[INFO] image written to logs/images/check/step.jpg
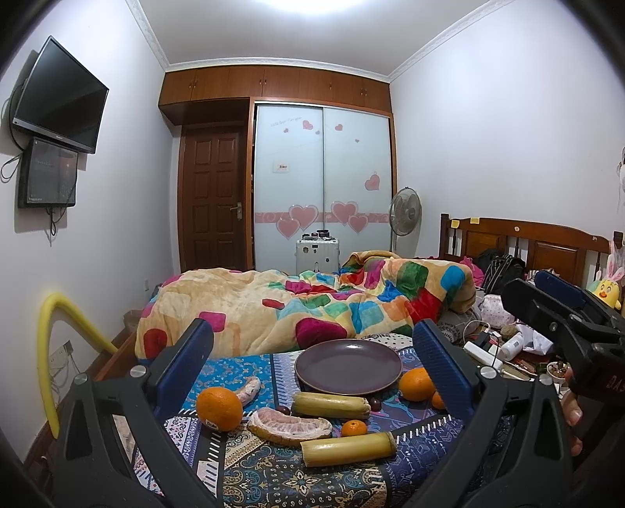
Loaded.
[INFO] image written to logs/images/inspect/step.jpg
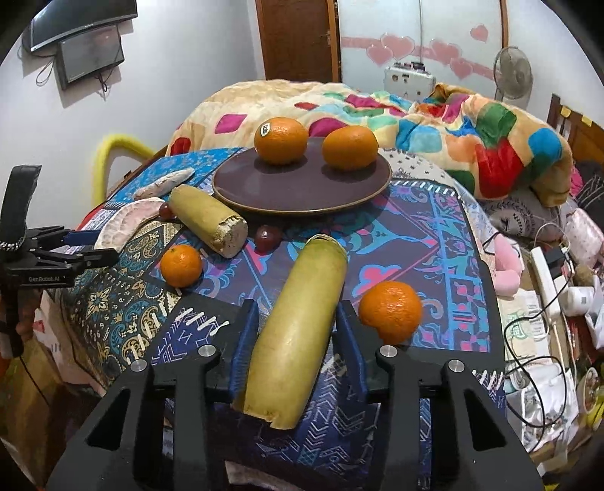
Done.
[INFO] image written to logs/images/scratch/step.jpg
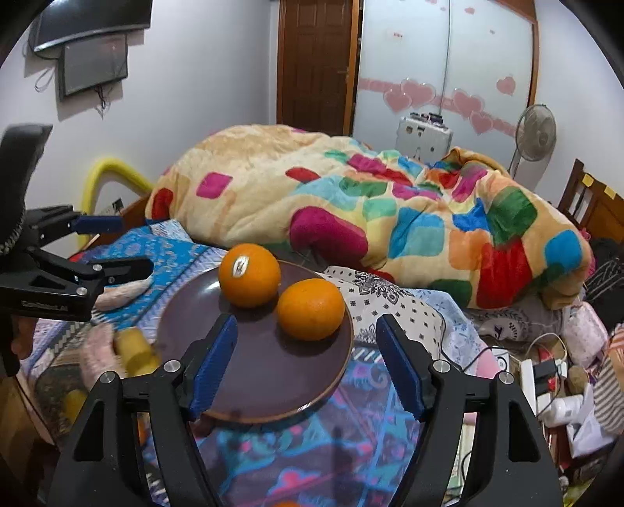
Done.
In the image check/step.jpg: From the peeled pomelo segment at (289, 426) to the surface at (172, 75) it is two hundred ninety-eight centimetres.
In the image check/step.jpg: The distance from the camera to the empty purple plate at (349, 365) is forty-two centimetres.
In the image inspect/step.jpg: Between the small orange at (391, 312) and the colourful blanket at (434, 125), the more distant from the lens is the colourful blanket.
